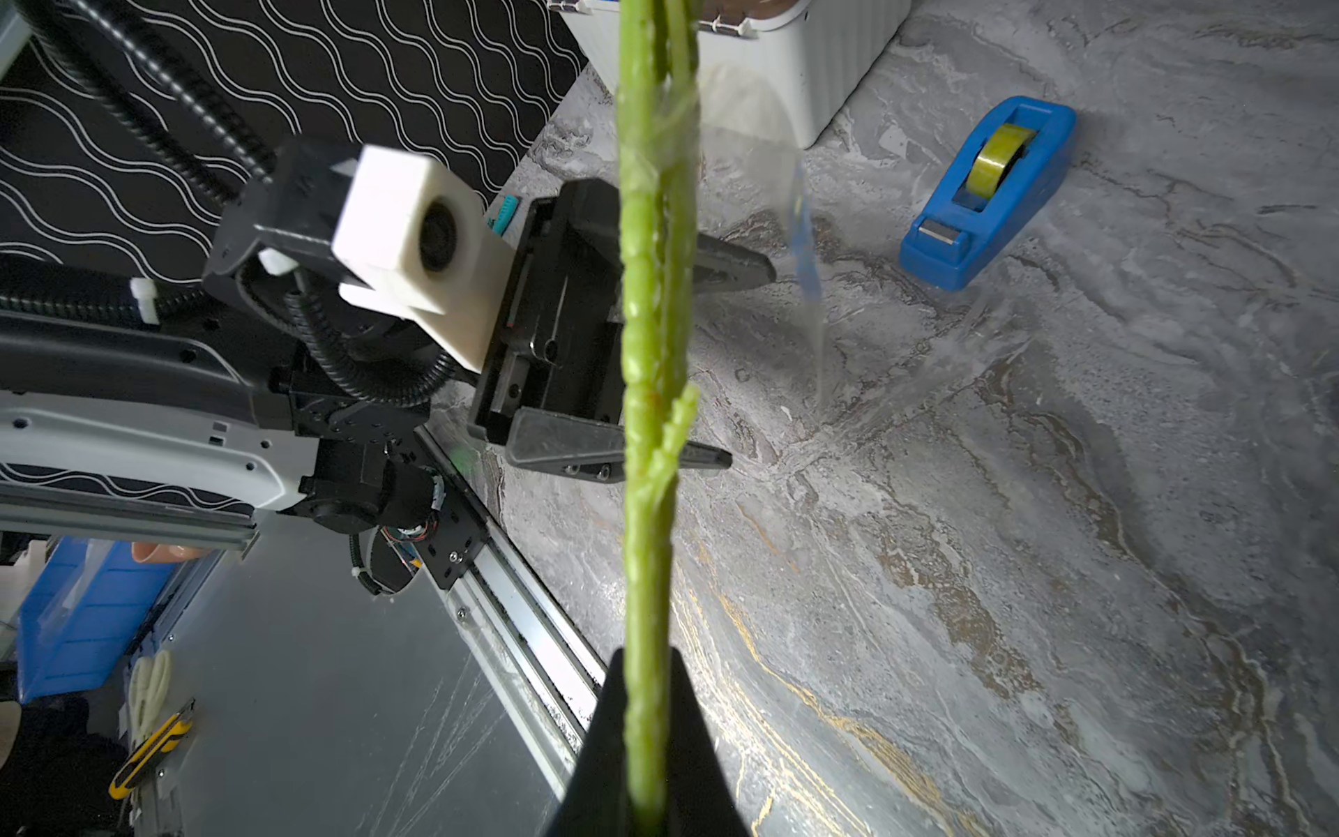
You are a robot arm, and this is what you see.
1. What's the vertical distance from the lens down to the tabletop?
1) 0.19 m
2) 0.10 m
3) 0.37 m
3) 0.37 m
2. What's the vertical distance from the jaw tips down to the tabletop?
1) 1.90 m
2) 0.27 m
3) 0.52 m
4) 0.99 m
2) 0.27 m
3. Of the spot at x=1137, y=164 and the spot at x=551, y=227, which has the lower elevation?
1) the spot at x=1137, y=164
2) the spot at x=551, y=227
1) the spot at x=1137, y=164
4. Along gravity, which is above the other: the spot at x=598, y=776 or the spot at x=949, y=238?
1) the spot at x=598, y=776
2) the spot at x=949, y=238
1) the spot at x=598, y=776
